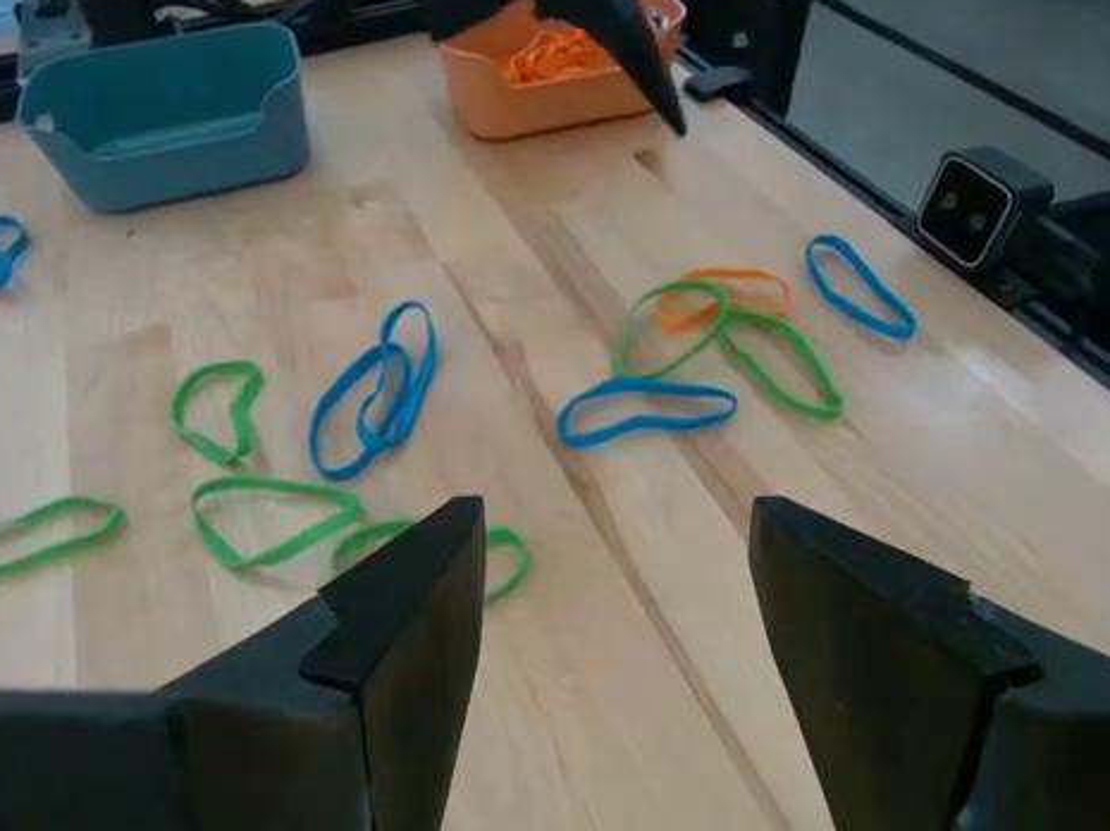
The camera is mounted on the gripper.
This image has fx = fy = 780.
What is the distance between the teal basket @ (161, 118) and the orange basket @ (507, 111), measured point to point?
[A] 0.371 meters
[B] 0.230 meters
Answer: B
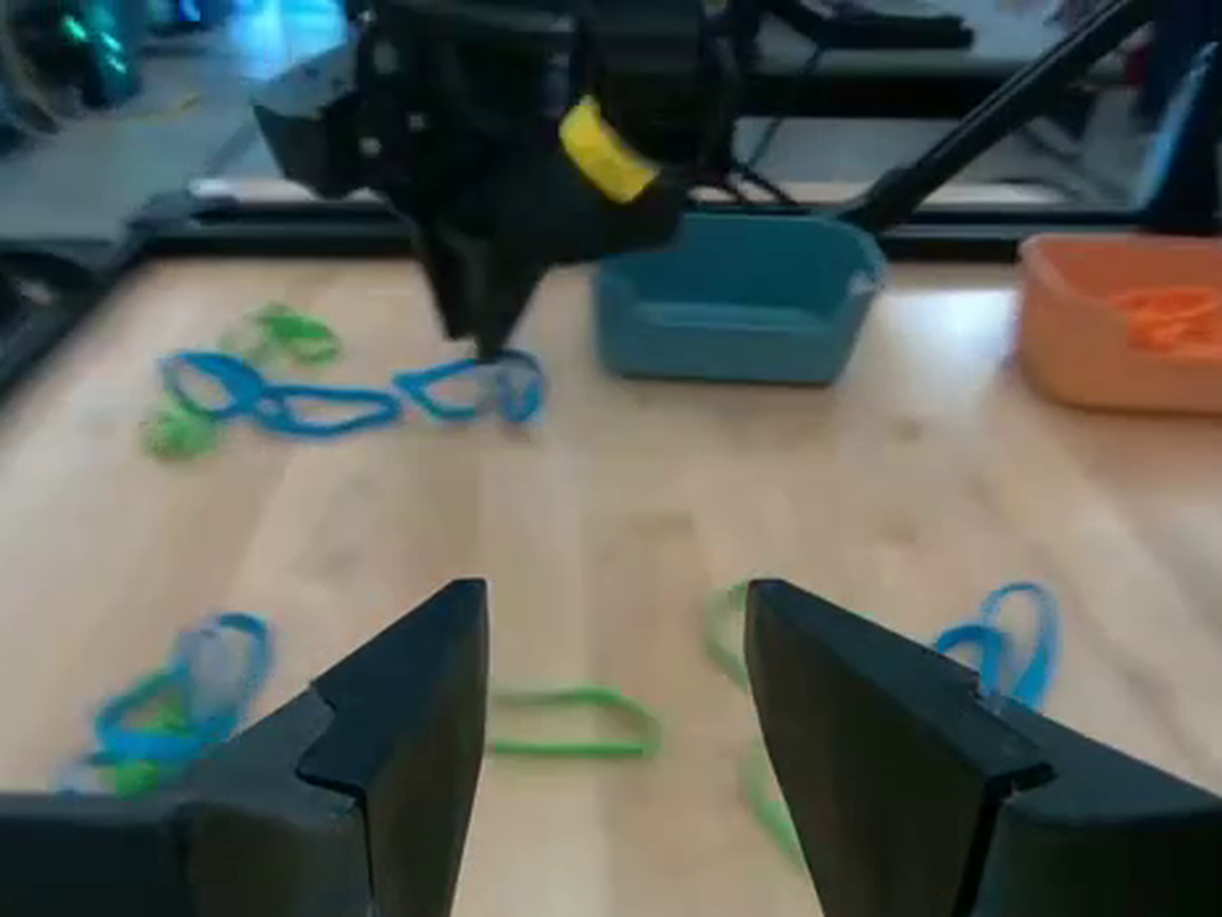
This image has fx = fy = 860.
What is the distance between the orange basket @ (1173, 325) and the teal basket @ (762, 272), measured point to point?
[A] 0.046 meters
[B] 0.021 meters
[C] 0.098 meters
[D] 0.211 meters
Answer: D
